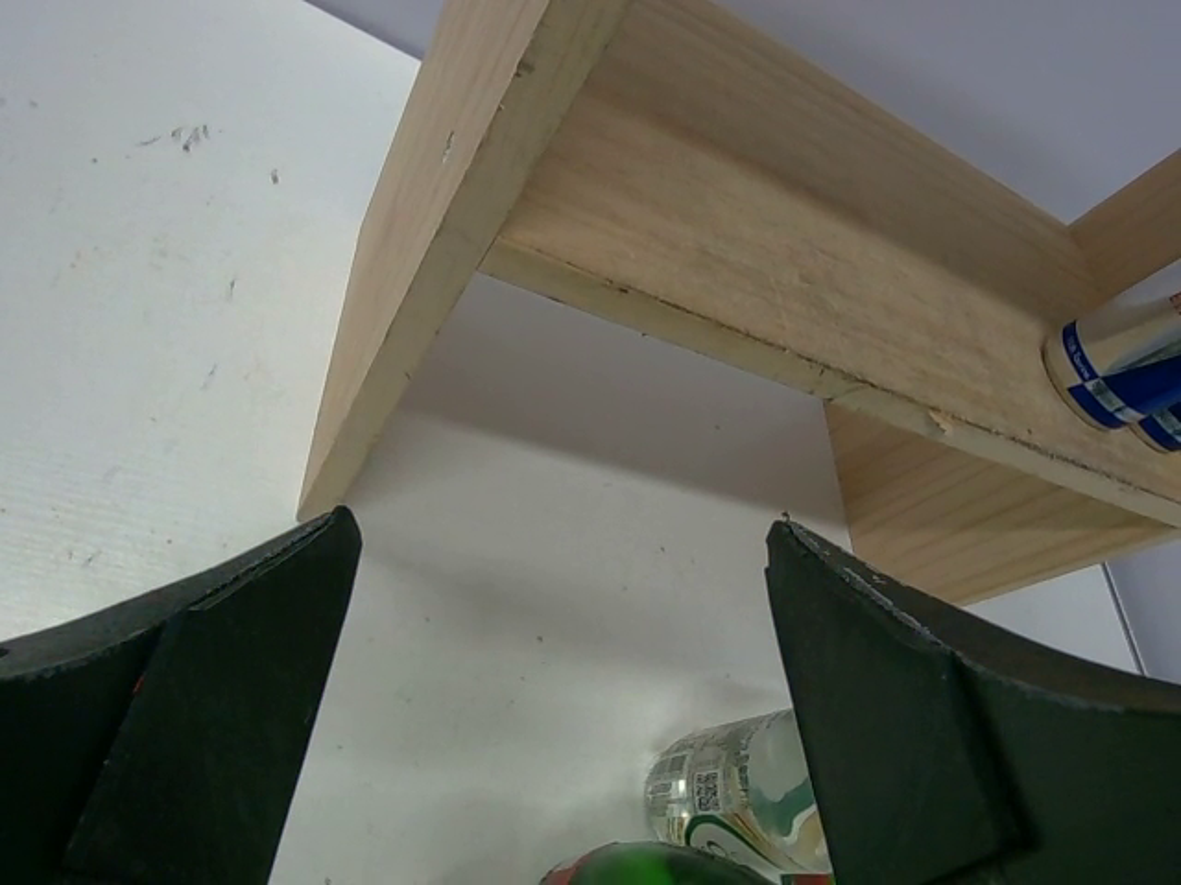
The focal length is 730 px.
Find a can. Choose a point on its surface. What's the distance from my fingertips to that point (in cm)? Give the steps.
Where the fingertips would meet: pixel (559, 533), depth ≈ 14.9 cm
Can: pixel (1113, 360), depth ≈ 30.2 cm
Ahead = object depth - fingertip depth = 30.2 - 14.9 = 15.3 cm
Right of the fingertips ≈ 22.8 cm
Down from the fingertips ≈ -5.4 cm
Total distance = √(ahead² + right² + down²) = √(15.3² + 22.8² + (-5.4)²) = 28.0 cm
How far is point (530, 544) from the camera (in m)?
0.401
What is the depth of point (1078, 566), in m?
0.394
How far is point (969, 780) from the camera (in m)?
0.071
